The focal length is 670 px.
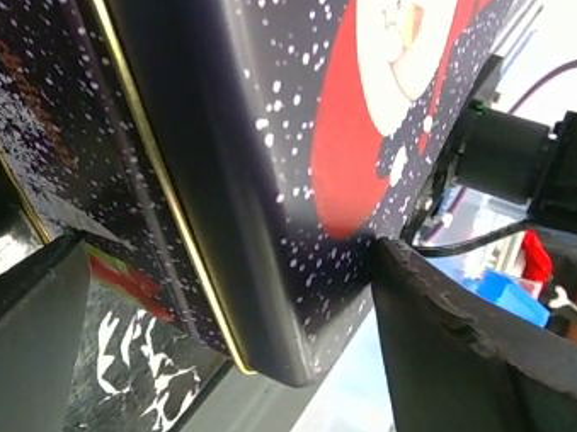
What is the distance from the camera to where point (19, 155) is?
0.121m

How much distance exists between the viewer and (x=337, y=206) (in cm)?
11.9

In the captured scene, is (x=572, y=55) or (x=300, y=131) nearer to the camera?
(x=300, y=131)

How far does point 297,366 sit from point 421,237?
1.441ft

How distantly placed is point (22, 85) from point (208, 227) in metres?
0.036

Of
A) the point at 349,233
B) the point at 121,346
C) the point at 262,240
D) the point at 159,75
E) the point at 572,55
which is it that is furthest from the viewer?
the point at 572,55

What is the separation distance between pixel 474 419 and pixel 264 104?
49 mm

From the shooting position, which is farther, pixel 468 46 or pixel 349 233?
pixel 468 46

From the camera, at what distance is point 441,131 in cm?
18.0

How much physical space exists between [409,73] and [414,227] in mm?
352

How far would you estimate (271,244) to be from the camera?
0.330 ft

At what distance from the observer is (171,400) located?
0.254m

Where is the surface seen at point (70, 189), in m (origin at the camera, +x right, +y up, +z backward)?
(-0.040, 0.005, -0.119)

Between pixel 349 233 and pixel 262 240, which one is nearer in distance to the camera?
pixel 262 240

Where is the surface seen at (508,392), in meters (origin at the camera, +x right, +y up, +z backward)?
(0.025, -0.020, -0.079)

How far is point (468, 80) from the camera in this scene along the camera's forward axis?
19.0 cm

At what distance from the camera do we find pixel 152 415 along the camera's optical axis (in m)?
0.244

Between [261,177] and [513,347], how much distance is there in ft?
0.128

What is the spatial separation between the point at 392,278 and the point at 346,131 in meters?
0.033

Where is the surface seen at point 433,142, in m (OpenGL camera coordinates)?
(0.037, 0.019, -0.175)

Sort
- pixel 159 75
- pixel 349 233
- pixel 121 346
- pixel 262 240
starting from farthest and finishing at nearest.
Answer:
pixel 121 346 → pixel 349 233 → pixel 262 240 → pixel 159 75

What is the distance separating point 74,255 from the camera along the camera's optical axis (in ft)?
0.427

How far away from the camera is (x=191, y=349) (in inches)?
9.96
